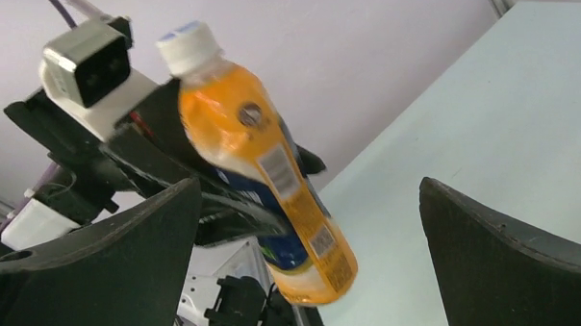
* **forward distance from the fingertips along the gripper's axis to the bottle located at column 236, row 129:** 5 centimeters.
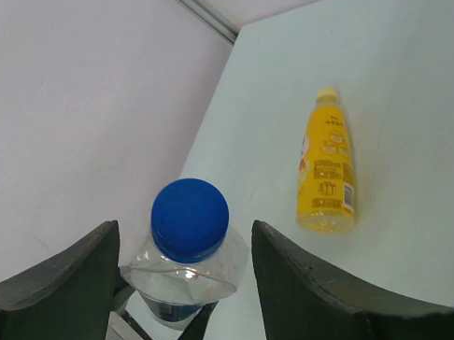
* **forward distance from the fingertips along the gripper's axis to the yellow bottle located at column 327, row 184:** 20 centimeters.
